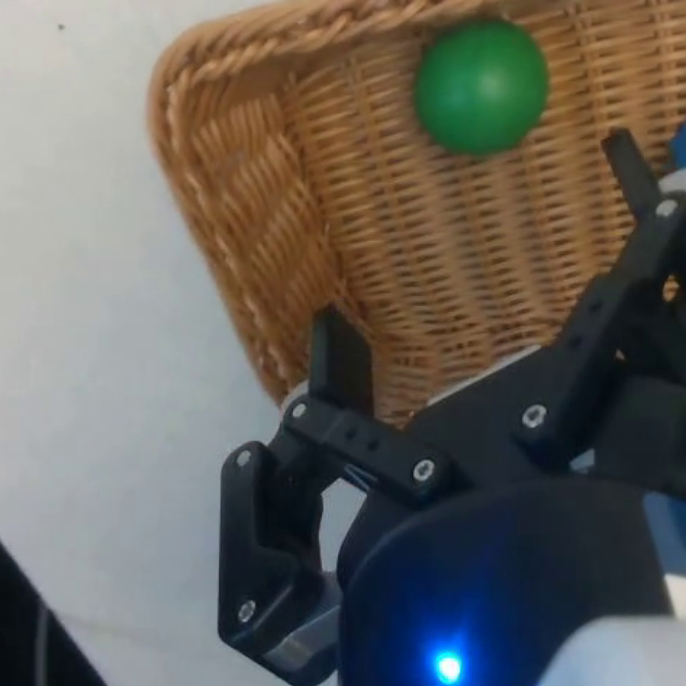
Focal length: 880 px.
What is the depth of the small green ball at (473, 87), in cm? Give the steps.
Physical span ≈ 4.5 cm
Endpoints: (414, 87), (548, 87)
Span in pixels = 548 - 414 = 134 px
Distance from the camera = focal length × physical span / span in pixels = 880 × 4.5 / 134 = 29.6 cm
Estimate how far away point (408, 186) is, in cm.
34.1
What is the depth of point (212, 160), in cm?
30.2
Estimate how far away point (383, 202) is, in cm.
34.6
